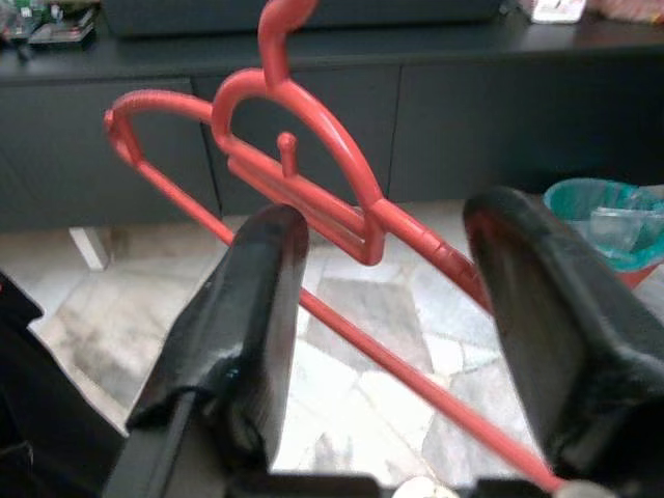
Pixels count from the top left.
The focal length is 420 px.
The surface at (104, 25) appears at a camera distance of 88.6 cm.
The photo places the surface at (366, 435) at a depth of 81.3 cm.
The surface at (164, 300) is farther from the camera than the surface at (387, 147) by 17.2 cm.
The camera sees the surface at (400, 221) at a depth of 11.4 cm.
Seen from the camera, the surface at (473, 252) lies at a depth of 9.8 cm.
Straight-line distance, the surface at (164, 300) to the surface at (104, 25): 63.3 cm.
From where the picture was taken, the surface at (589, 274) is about 6.3 cm away.
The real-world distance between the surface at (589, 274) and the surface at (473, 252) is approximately 3.5 cm.
